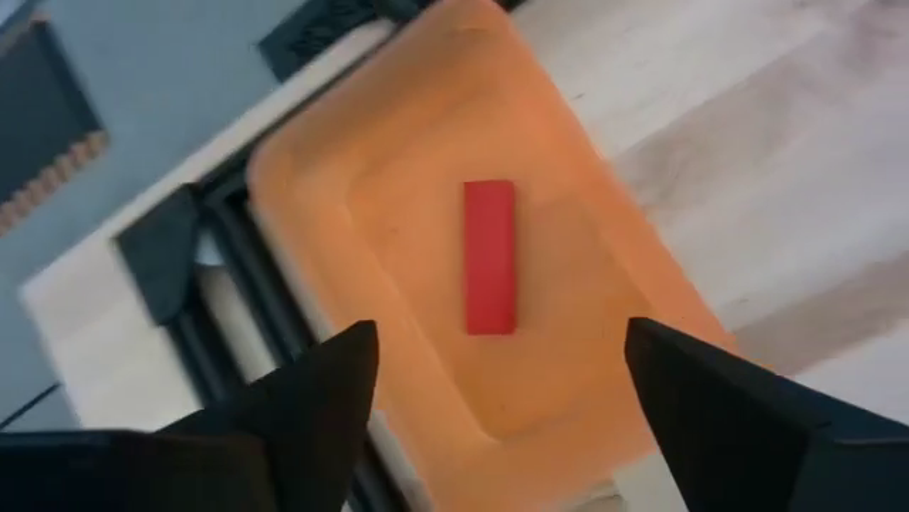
Is 0.06 metres more than the distance from the fingertips to the red bar at pixel <492, 256>?
Answer:
No.
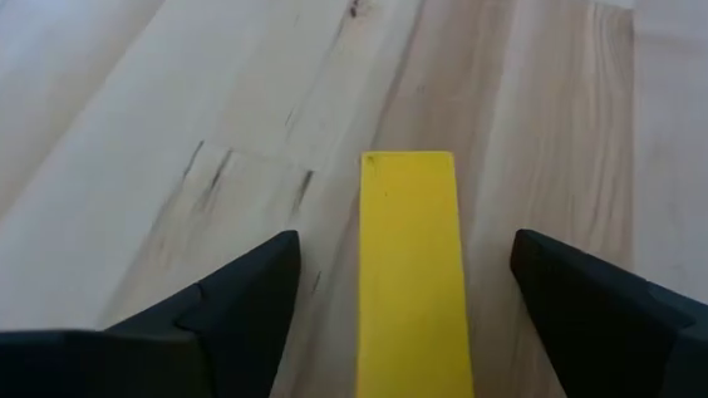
Is 0.05 metres more than the distance from the fingertips to the yellow bar block at pixel <411, 279>?
Answer:
Yes.
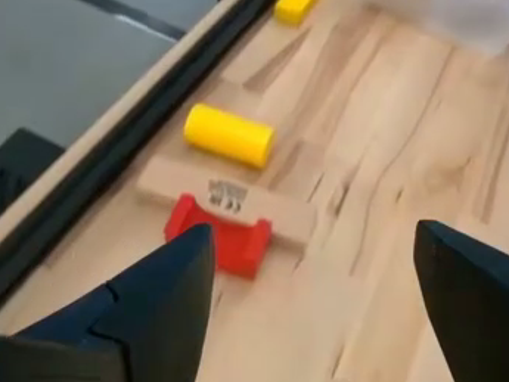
Is 0.52 metres more than the distance from the fingertips to the yellow cylinder at pixel <227, 136>?
Answer:
Yes.
